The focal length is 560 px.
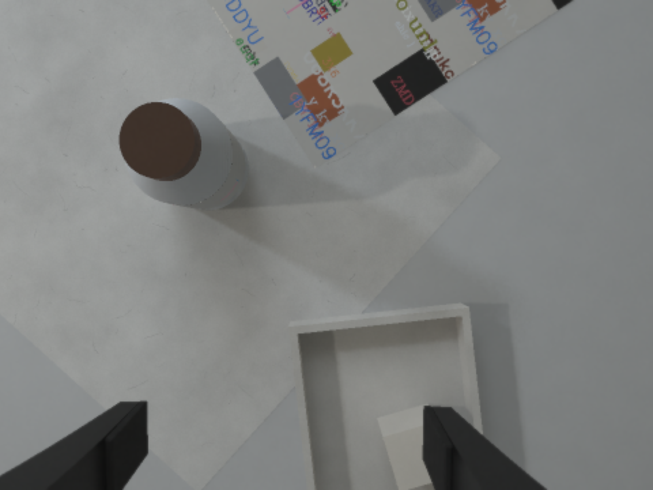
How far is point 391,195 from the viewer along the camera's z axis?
12.59 inches

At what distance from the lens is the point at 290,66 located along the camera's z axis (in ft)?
1.041

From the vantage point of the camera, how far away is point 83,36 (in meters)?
0.316

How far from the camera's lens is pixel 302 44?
317mm

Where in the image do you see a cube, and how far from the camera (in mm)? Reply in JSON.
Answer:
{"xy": [406, 447], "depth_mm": 290}

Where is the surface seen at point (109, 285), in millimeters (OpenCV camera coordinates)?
(-125, 23, 319)

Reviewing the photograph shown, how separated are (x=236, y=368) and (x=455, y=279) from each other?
0.134 m

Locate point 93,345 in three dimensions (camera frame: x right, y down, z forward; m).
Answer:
(-0.135, 0.058, 0.320)

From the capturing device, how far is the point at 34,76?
12.45 inches

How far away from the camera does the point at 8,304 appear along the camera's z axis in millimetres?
319

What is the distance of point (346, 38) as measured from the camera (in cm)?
31.7

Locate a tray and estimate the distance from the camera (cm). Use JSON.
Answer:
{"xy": [376, 385], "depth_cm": 31.9}

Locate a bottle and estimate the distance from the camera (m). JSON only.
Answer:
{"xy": [182, 154], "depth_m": 0.219}

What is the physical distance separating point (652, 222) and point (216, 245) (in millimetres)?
244

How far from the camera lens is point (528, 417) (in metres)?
0.324

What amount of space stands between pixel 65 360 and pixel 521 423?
26.3 centimetres

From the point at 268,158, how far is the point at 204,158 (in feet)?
0.281
